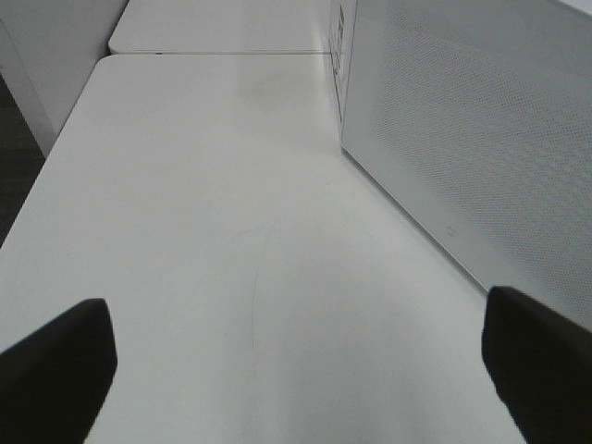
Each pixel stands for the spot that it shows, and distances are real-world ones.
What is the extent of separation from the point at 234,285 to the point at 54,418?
32.6cm

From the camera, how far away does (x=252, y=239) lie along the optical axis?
1.491ft

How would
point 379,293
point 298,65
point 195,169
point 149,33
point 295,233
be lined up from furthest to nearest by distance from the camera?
point 149,33 > point 298,65 > point 195,169 > point 295,233 > point 379,293

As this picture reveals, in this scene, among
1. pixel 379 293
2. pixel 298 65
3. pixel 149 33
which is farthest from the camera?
pixel 149 33

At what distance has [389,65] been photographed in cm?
41.0

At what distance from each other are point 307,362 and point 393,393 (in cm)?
7.0

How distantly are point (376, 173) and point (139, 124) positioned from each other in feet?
0.996

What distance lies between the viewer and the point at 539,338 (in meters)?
0.096

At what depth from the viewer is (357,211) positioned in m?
0.480

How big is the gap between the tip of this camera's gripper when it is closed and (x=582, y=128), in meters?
0.248

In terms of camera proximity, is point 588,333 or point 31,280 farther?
point 31,280

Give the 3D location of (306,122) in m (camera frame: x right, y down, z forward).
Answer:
(0.016, -0.101, 0.581)

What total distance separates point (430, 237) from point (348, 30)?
0.229 meters

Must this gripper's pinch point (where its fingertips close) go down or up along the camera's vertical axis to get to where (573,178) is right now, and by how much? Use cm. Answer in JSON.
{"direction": "up", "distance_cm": 4.6}

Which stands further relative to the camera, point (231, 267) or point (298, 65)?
point (298, 65)

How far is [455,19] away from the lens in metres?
0.331

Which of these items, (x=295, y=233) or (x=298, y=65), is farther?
(x=298, y=65)

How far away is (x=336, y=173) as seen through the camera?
519mm

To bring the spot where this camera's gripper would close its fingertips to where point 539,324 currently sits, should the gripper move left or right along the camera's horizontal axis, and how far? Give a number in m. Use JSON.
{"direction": "right", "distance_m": 0.051}

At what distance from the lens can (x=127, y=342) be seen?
38.0 cm

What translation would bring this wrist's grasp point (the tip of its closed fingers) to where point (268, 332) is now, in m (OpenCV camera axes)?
(-0.022, 0.079, 0.266)

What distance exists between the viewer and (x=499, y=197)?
1.168 feet

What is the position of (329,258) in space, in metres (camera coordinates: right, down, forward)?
(0.034, 0.055, 0.439)

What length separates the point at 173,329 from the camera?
15.29 inches

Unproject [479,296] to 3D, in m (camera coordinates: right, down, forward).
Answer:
(0.166, 0.085, 0.412)

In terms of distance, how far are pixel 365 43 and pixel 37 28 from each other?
36.7 cm

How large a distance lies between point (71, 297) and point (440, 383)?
0.321 meters
